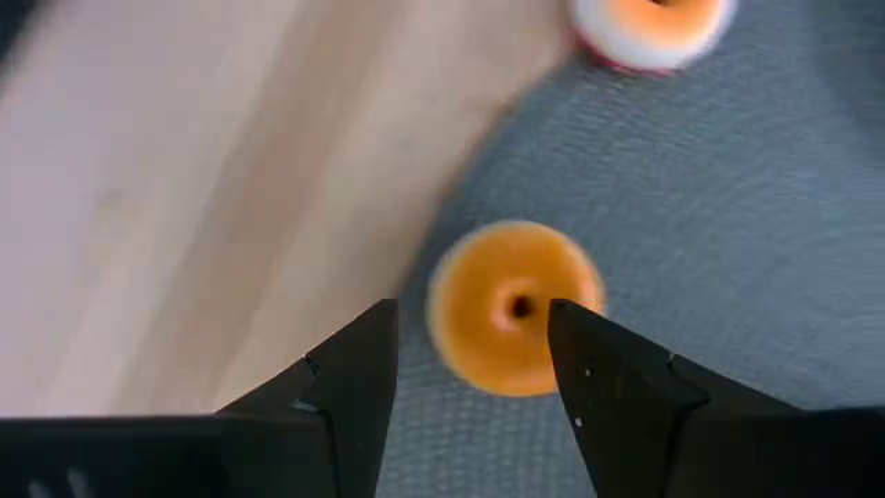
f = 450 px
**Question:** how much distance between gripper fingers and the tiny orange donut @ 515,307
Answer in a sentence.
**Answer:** I'd put it at 21 millimetres.

